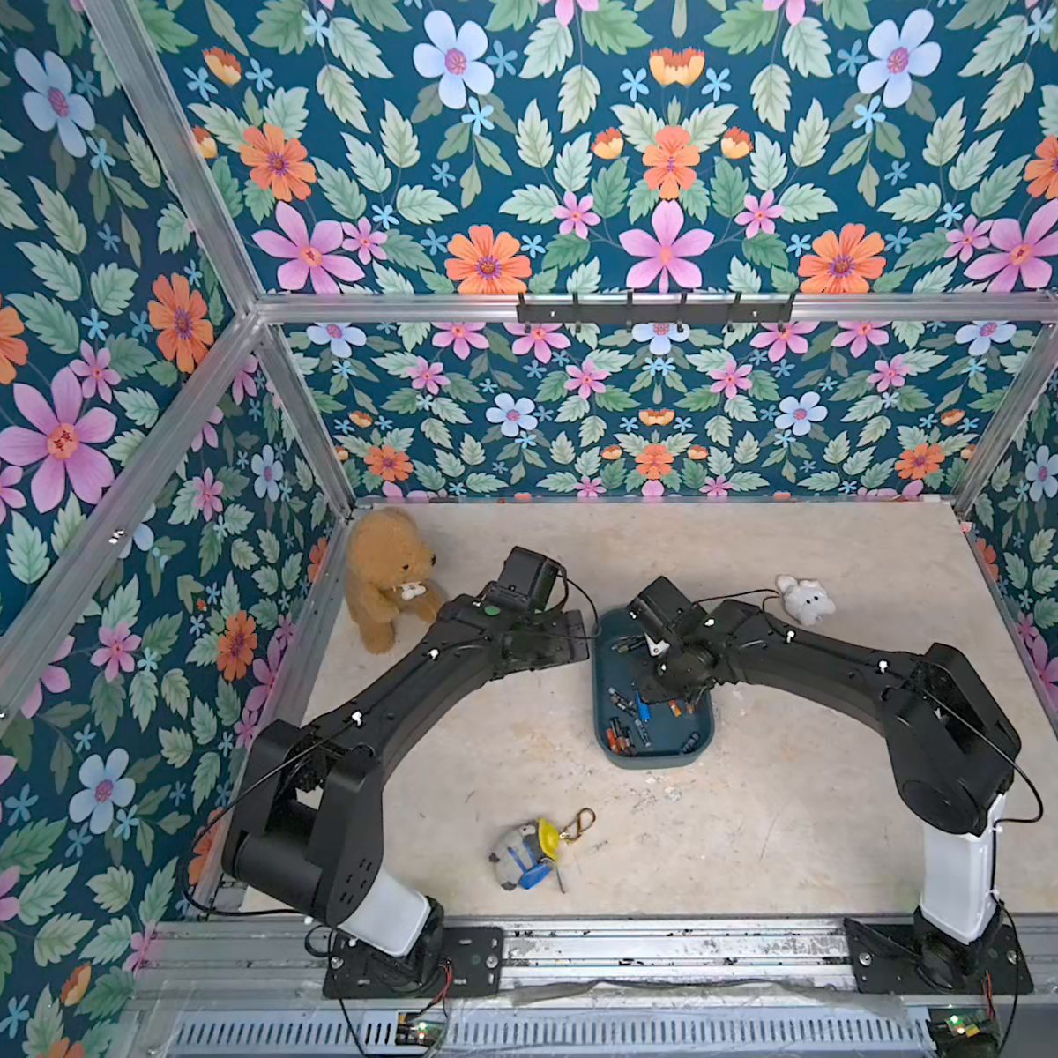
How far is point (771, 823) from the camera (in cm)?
85.8
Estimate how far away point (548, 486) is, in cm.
124.6
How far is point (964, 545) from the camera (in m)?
1.178
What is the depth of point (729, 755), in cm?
91.7
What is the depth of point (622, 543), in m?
1.167
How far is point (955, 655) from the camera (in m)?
0.531
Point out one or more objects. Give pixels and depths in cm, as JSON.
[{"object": "keychain toy with yellow cap", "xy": [525, 854], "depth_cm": 79.1}]
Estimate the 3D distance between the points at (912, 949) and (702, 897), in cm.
24.6
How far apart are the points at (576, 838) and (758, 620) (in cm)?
40.0
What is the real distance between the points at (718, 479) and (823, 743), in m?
0.532
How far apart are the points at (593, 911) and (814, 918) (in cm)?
27.3
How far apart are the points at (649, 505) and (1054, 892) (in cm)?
83.4
